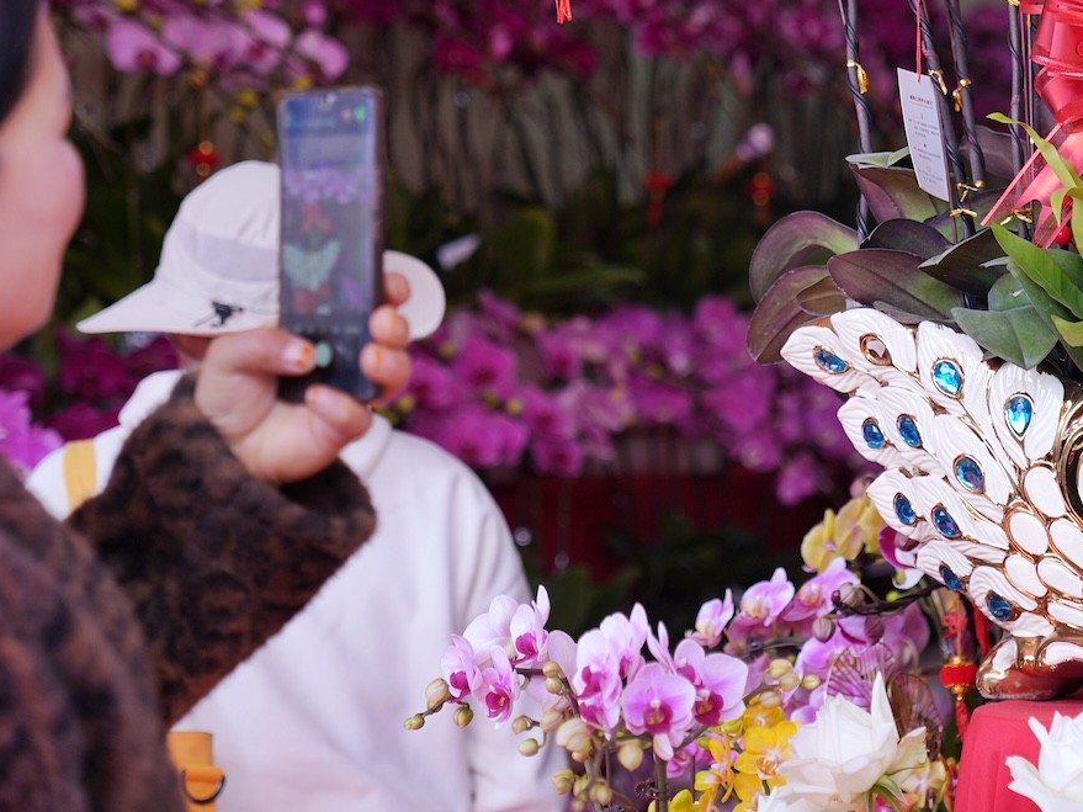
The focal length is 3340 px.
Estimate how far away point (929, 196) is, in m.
2.347
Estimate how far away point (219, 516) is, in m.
1.870
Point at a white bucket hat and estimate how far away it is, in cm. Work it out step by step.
Position in the image: (238, 266)
Edge pixels: (77, 328), (421, 261)
Apparent size = sqrt((421 - 77)^2 + (328 - 261)^2) = 350 px
Actual size: about 31.4 cm
Distance = focal length * actual size / apparent size = 3340 * 31.4 / 350 = 299.6 cm
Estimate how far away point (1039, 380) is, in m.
2.143
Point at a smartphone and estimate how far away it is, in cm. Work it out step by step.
Position in the image: (332, 231)
Edge pixels: (329, 385), (332, 88)
Apparent size = sqrt((332 - 329)^2 + (385 - 88)^2) = 297 px
Actual size: about 16.0 cm
Distance = focal length * actual size / apparent size = 3340 * 16.0 / 297 = 179.9 cm
